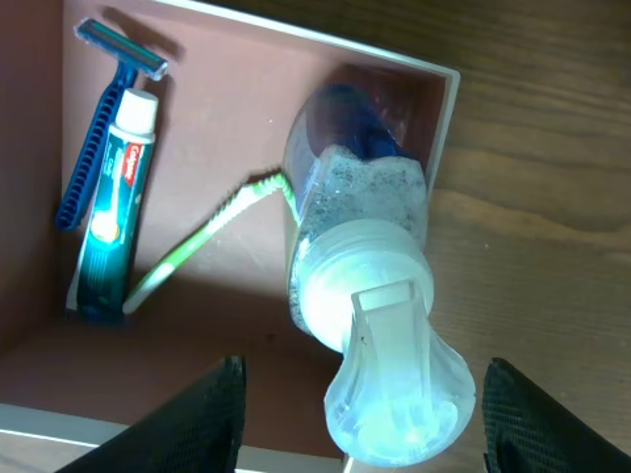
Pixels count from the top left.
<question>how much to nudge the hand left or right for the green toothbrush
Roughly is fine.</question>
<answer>left by 6 centimeters</answer>
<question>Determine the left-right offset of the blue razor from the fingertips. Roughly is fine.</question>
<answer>left by 11 centimeters</answer>
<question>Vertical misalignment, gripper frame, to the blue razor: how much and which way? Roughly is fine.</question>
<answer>up by 6 centimeters</answer>
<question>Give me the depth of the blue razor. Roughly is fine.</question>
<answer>20 centimeters</answer>
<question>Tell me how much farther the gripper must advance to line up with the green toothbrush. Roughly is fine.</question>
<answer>15 centimeters</answer>
